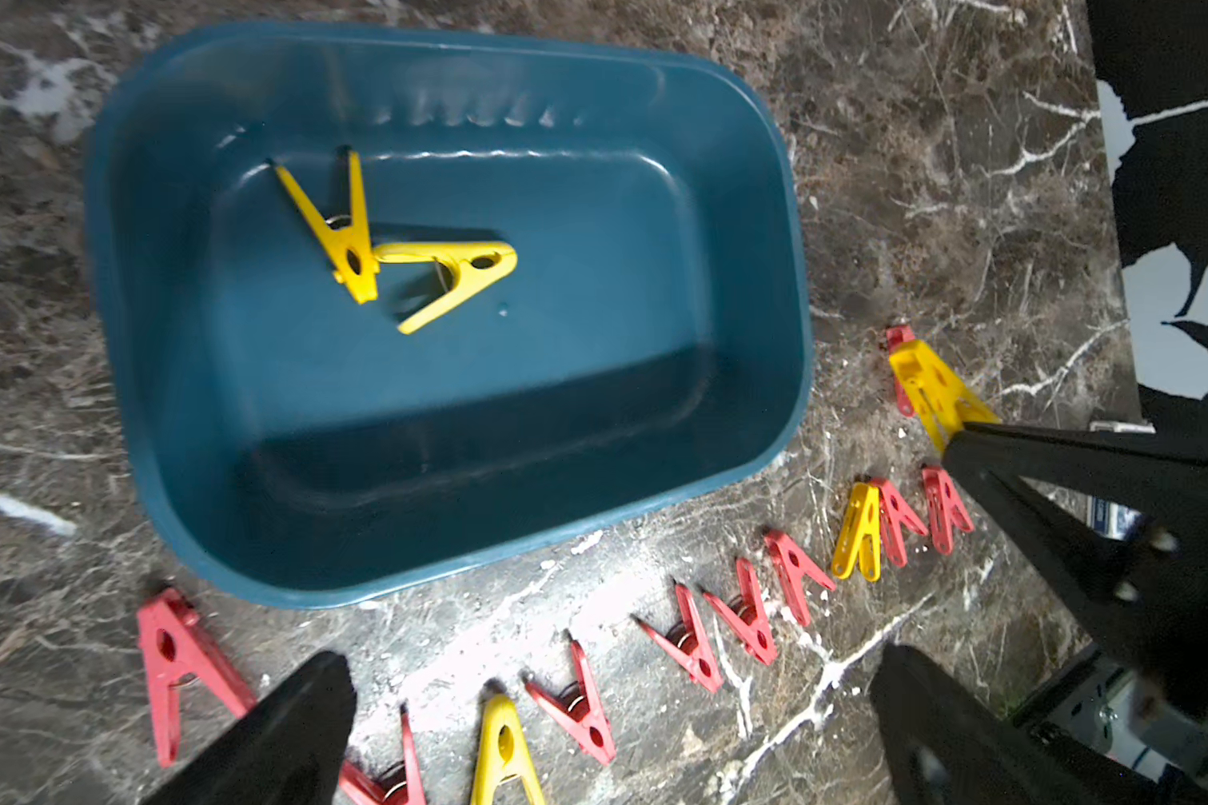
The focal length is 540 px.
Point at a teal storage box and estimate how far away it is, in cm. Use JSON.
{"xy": [795, 257], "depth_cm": 24.1}
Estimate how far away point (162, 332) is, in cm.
16.6
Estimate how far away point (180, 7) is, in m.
0.203
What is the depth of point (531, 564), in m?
0.256
